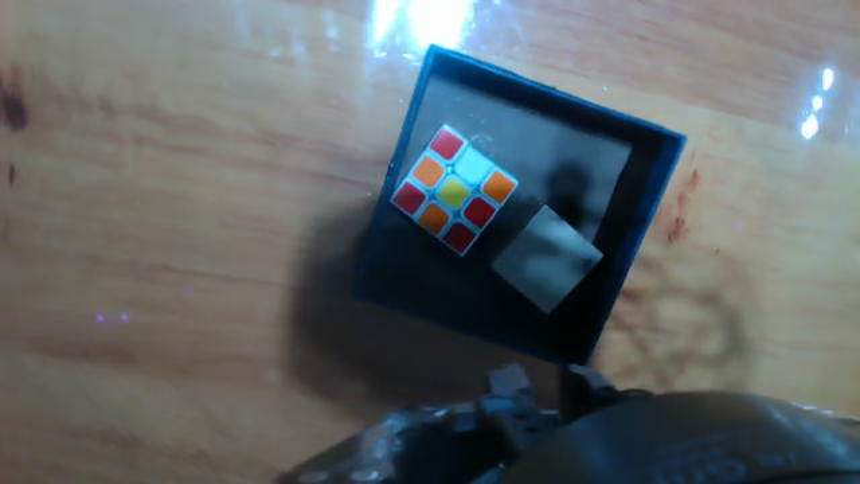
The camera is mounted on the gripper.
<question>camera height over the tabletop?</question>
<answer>~0.41 metres</answer>
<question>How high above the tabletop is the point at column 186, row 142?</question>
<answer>~0.00 metres</answer>
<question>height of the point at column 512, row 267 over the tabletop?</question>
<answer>~0.06 metres</answer>
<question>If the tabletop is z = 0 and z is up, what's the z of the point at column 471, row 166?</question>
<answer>~0.06 metres</answer>
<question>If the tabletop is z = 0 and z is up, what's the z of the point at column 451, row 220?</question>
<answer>~0.06 metres</answer>
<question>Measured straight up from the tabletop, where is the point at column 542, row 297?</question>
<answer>~0.06 metres</answer>
